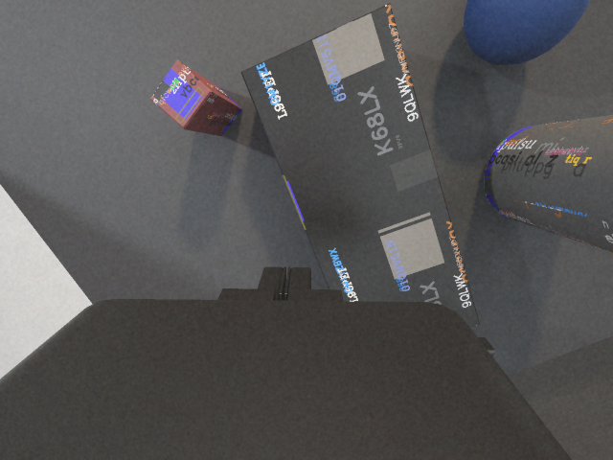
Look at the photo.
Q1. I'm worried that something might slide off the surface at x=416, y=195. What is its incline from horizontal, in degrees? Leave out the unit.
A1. 0

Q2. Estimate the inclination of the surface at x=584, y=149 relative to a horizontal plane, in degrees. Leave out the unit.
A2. 90

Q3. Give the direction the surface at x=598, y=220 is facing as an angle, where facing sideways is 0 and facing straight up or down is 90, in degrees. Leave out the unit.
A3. 0

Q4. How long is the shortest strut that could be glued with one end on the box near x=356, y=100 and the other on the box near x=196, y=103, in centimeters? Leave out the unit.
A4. 1.6

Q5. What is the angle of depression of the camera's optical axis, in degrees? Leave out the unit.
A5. 75

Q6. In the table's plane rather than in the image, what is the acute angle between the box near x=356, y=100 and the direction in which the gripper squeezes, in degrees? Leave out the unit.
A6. 68

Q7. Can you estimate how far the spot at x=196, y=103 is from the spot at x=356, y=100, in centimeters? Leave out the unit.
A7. 8.3

